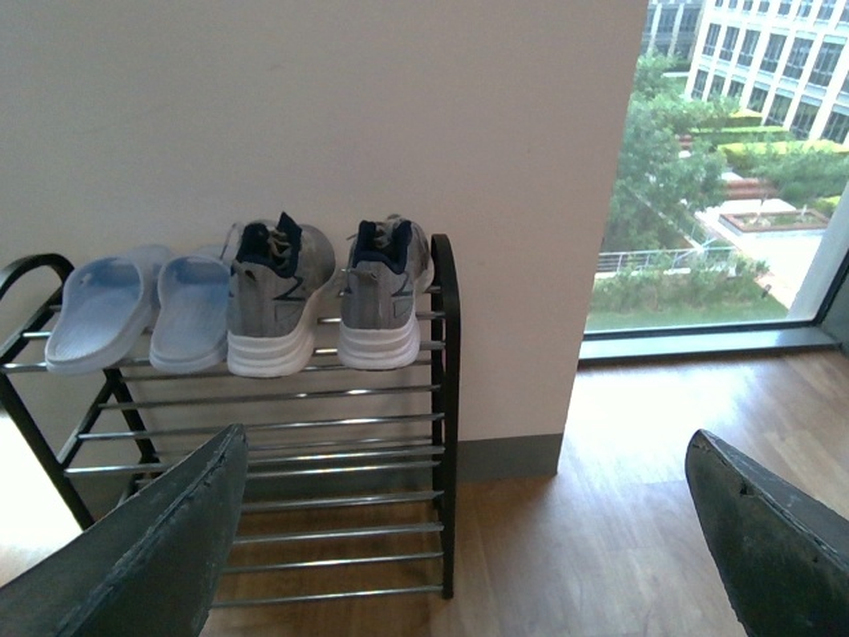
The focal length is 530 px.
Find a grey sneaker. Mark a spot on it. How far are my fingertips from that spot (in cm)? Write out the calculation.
Where the fingertips would meet: at (466, 443), depth: about 10.0 cm
Grey sneaker: at (284, 264), depth: about 51.5 cm
Forward = object depth - fingertip depth = 51.5 - 10.0 = 41.5 cm
Right of the fingertips: about -14.5 cm
Down from the fingertips: about -8.1 cm
Total distance = sqrt(forward^2 + right^2 + down^2) = sqrt(41.5^2 + (-14.5)^2 + (-8.1)^2) = 44.7 cm
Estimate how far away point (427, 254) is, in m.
0.592
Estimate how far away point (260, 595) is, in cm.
84.9
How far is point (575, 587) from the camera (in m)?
0.873
